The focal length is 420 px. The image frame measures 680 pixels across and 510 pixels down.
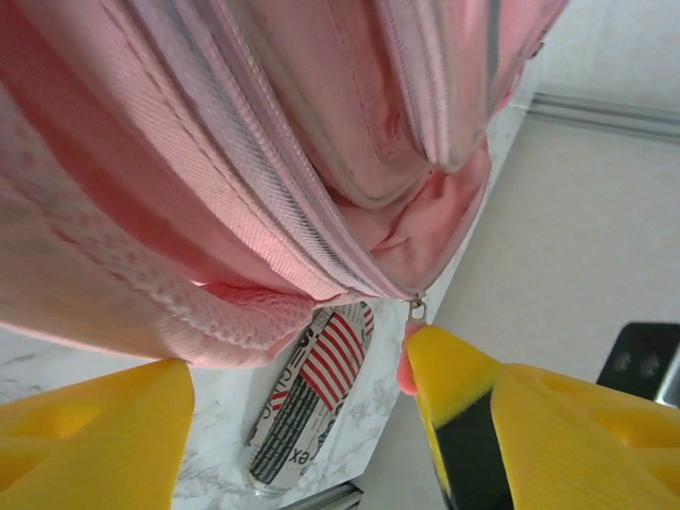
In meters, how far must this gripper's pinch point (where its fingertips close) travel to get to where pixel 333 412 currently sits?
0.24

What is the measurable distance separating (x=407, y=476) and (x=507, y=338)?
265 mm

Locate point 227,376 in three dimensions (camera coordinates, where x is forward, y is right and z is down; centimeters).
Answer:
(25.3, -6.8, 7.5)

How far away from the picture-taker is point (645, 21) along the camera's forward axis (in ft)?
1.73

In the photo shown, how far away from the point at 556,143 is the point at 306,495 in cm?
67.3

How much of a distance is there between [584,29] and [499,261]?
356mm

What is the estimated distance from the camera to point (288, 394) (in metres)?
0.30

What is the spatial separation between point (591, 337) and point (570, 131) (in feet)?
1.17

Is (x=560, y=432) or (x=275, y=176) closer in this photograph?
(x=560, y=432)

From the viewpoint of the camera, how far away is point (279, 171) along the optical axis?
0.327 feet

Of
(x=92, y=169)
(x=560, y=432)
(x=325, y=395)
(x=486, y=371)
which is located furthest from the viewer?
(x=325, y=395)

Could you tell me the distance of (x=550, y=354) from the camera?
2.036 ft

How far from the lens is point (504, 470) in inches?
5.63

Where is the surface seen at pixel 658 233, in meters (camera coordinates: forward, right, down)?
(0.618, 0.480, -0.030)

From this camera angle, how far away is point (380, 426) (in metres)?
0.60

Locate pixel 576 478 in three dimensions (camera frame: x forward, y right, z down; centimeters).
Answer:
(6.3, 3.6, 3.4)

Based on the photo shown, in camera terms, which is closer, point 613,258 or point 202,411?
point 202,411

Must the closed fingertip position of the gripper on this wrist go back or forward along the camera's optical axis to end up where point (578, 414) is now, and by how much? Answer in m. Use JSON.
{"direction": "back", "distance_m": 0.028}

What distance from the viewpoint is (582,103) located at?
69.7 cm

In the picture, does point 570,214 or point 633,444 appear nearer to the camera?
point 633,444

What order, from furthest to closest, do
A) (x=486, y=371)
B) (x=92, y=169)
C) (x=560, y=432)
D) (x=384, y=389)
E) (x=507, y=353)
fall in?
(x=507, y=353), (x=384, y=389), (x=486, y=371), (x=92, y=169), (x=560, y=432)

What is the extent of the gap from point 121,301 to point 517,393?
7.8 cm

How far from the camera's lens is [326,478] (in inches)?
19.00

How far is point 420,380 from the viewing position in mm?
161

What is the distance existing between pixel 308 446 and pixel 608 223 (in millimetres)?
595

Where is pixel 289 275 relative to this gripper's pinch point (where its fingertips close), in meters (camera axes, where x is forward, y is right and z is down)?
(0.036, -0.016, -0.023)

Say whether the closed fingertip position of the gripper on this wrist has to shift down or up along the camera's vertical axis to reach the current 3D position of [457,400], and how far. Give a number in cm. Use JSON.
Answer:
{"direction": "down", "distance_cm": 2.3}
